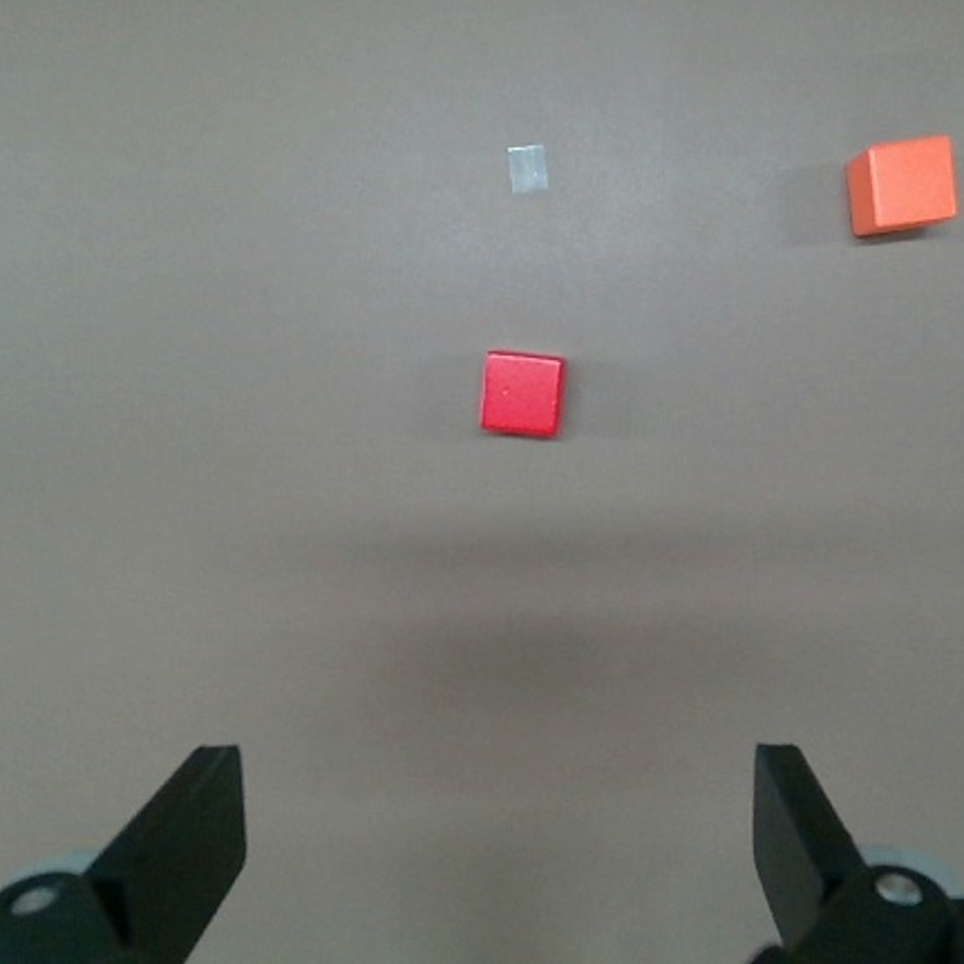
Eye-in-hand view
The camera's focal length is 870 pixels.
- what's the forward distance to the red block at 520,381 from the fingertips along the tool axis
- Looks like 15.9 inches.
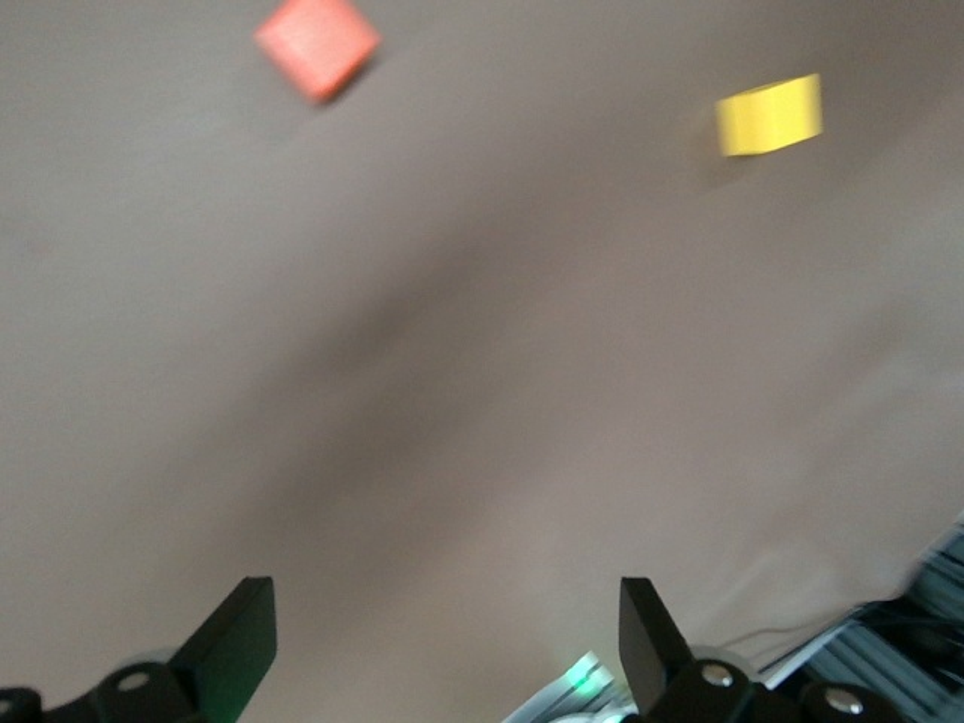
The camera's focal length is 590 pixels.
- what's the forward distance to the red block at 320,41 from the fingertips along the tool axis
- Looks like 9.2 inches.
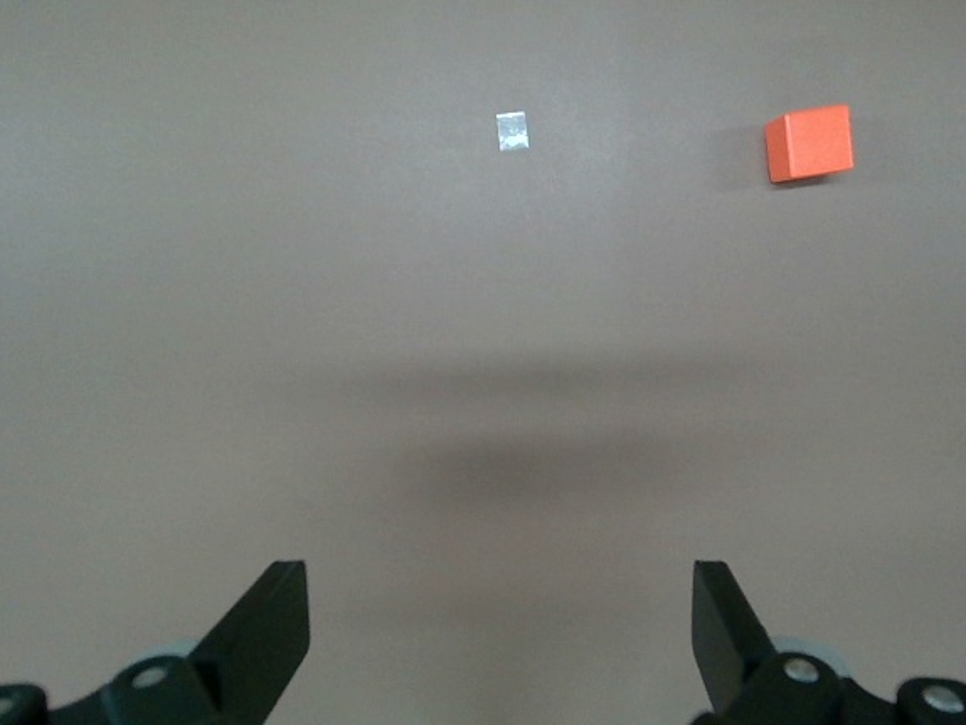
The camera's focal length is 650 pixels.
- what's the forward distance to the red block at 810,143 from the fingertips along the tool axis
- Looks like 13.9 inches.
